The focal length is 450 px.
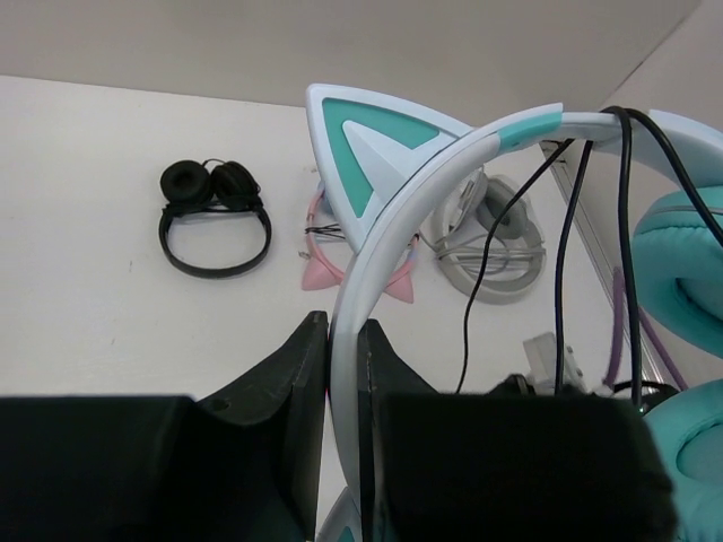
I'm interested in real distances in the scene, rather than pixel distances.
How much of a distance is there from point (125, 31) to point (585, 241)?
86.4 cm

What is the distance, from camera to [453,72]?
786mm

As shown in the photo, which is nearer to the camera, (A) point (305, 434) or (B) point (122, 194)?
(A) point (305, 434)

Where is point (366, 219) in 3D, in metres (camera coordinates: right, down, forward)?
(0.001, -0.016, 0.128)

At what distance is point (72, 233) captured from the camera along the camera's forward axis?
57.0 cm

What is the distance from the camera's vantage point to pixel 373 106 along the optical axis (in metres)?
0.131

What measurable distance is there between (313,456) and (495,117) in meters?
0.933

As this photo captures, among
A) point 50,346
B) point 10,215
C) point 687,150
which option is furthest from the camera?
point 10,215

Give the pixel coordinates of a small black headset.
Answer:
(212,215)

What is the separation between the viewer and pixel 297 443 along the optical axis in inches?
3.16

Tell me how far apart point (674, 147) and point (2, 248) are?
2.188 feet

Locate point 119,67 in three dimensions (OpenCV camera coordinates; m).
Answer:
(-0.368, -0.316, 0.666)

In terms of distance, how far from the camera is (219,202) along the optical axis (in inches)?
25.03

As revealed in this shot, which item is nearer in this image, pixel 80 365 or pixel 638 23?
pixel 80 365

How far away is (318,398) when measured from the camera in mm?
114

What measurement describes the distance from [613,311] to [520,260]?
0.189 meters

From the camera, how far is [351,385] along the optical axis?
125mm

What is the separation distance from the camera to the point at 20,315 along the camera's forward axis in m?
0.508
